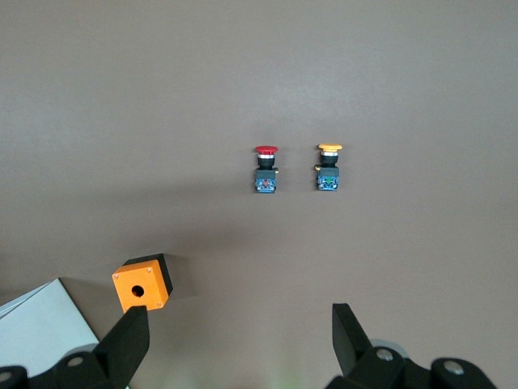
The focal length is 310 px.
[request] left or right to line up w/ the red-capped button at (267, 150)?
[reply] Going by the photo, right.
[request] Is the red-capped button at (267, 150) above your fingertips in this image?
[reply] Yes.
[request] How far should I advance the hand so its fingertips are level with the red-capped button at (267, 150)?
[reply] 36.4 centimetres along the approach axis.
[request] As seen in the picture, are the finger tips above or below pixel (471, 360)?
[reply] In the picture, the finger tips are above pixel (471, 360).
